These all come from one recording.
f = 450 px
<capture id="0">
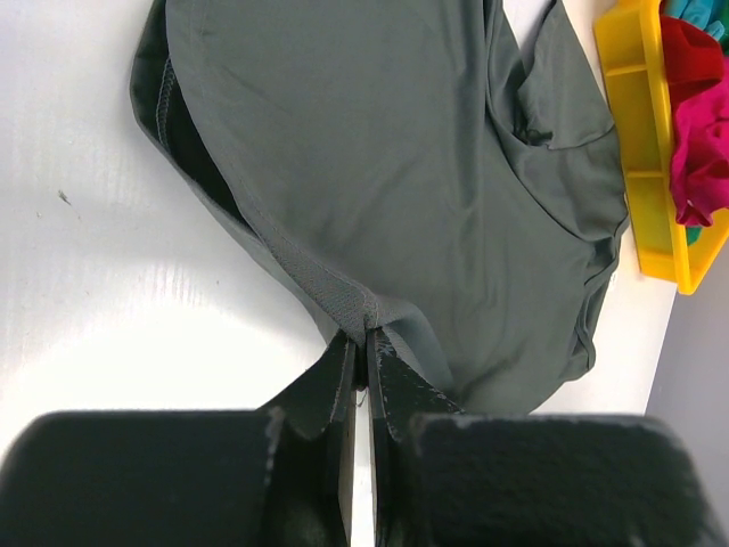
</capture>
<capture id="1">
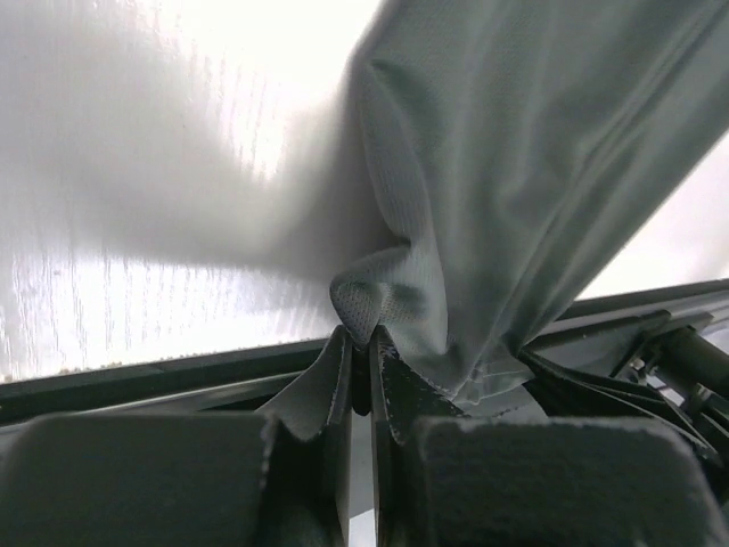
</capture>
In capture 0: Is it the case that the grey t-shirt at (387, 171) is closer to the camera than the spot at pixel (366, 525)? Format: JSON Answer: {"result": true}
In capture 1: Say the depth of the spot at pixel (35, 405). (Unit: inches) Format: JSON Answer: {"result_in": 5.0}
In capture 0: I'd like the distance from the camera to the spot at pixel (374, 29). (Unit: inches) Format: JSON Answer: {"result_in": 11.6}
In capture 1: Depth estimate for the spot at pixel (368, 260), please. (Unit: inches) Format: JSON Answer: {"result_in": 5.9}
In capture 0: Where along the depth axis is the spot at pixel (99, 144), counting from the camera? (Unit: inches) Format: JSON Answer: {"result_in": 8.6}
